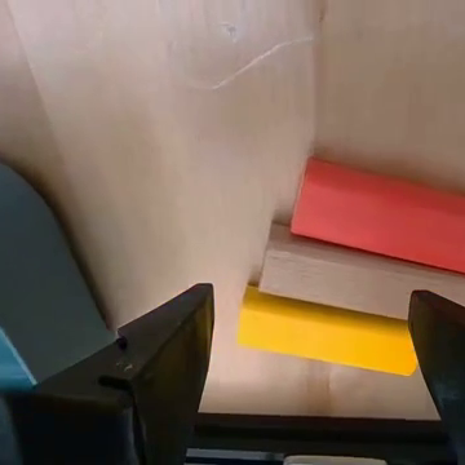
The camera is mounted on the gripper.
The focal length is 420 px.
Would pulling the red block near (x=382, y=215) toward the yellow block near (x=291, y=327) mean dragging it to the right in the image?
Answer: no
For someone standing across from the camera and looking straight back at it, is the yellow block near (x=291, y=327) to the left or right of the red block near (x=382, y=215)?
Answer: right
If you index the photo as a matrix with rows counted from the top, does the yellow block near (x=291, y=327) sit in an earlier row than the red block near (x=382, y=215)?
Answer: no
